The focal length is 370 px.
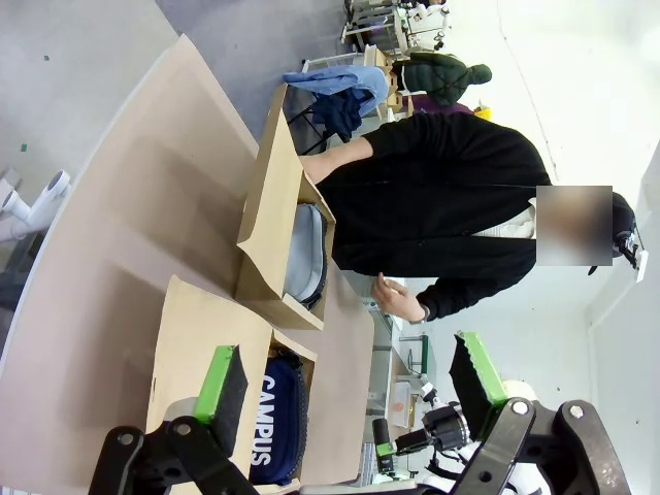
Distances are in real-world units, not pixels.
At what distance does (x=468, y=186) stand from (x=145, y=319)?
2.595ft

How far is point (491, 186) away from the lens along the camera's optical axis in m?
0.876

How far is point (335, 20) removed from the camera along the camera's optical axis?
3.559 m

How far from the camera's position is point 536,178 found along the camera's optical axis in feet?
2.813

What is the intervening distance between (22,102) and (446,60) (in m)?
3.087

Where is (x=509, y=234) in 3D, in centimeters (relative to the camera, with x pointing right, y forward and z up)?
(47.7, 91.3, 4.9)

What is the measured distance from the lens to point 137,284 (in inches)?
15.59

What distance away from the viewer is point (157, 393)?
12.17 inches

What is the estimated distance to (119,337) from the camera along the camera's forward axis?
1.187 ft

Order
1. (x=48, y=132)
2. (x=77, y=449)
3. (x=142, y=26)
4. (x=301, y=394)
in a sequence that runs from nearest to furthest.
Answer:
(x=77, y=449), (x=301, y=394), (x=48, y=132), (x=142, y=26)

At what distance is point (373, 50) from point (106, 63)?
197.1 centimetres

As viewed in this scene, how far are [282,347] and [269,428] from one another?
0.135m

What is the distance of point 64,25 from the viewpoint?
809 mm

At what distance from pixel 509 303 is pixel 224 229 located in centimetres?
421.5

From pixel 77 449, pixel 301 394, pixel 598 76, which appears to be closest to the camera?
pixel 77 449

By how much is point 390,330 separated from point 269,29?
2156 millimetres

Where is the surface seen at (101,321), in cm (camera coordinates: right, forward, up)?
(-24.2, 34.1, -7.2)

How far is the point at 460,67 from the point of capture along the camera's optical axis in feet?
9.151

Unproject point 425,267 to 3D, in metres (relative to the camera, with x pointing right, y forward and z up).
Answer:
(0.260, 0.995, -0.040)

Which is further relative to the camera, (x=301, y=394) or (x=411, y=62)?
(x=411, y=62)

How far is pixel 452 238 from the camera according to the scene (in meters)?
0.941

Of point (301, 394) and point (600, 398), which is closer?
point (301, 394)
